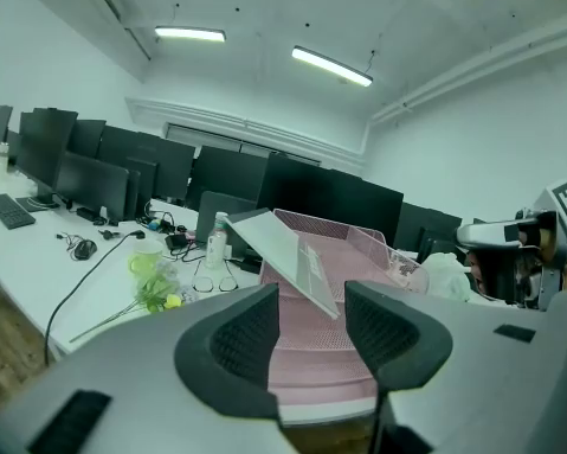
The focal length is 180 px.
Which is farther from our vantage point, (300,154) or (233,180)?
(300,154)

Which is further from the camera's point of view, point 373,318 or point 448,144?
point 448,144

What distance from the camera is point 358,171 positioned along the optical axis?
334.8 centimetres

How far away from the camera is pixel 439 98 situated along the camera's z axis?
5.222 ft

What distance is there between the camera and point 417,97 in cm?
170.3

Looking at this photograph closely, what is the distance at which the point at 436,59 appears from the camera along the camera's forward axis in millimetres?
1208

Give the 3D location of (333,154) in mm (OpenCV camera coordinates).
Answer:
(930, -1364, 3101)

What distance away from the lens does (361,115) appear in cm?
288.2

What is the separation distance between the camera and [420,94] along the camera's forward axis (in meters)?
1.567

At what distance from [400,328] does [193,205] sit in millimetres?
1100

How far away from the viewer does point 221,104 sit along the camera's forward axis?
2.668 meters

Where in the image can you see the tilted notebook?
(285, 251)

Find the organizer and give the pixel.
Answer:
(320,375)

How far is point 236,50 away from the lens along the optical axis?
211.2cm

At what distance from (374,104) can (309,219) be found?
3.646 m

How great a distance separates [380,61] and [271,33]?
1692 millimetres

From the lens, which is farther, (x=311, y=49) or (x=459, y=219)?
(x=311, y=49)

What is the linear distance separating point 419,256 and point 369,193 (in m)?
0.742

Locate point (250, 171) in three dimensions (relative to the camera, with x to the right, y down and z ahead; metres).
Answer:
(-0.168, -0.270, 0.852)
